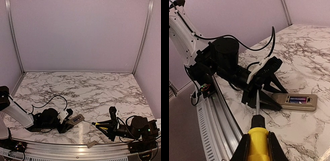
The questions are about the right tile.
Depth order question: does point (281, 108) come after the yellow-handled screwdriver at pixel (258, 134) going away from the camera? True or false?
true

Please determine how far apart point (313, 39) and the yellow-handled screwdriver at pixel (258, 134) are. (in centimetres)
57.6 centimetres

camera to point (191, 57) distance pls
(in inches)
16.1 inches

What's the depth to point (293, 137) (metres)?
0.223 metres

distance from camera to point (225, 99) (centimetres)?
42.3 centimetres

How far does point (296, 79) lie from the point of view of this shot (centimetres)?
35.2 centimetres

